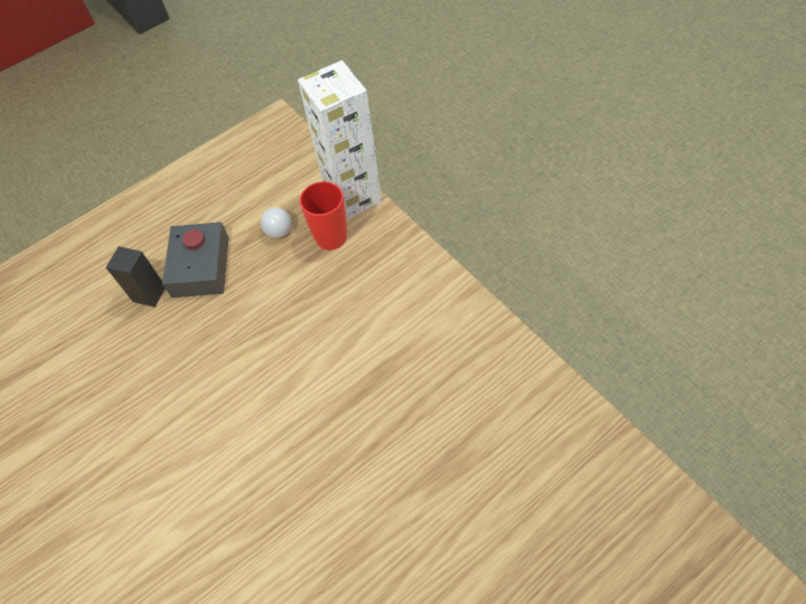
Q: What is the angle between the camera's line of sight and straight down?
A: 31 degrees.
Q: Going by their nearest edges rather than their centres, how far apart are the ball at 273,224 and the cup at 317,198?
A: 2.8 centimeters.
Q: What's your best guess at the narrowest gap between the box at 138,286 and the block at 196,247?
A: 0.9 centimeters.
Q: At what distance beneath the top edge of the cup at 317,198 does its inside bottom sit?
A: 7.4 centimeters.
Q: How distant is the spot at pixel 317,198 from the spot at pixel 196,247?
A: 16.6 centimeters.
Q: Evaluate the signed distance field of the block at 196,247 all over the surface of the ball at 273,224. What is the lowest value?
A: 4.9 centimeters.
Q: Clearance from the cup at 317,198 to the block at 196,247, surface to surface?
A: 11.4 centimeters.
